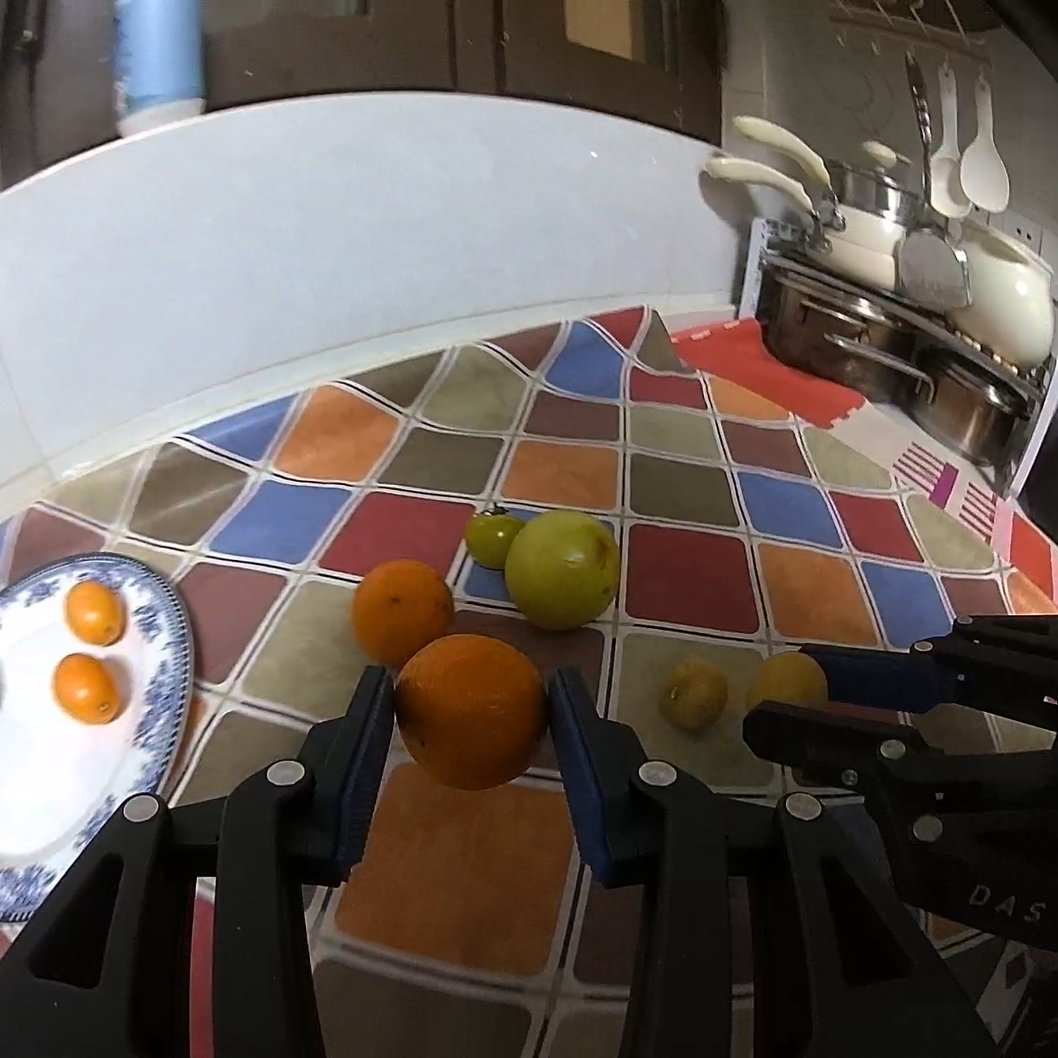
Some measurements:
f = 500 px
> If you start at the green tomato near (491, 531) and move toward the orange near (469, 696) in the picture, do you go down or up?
down
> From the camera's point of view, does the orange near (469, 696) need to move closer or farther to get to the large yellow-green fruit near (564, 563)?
farther
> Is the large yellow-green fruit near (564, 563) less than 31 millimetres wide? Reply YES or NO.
NO
